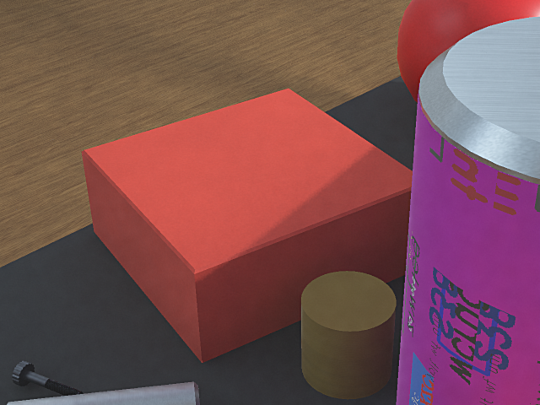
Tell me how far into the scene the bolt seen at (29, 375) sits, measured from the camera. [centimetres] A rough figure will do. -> 27
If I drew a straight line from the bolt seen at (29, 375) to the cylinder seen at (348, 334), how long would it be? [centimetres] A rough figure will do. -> 10
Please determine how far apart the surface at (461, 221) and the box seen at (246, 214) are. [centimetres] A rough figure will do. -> 13
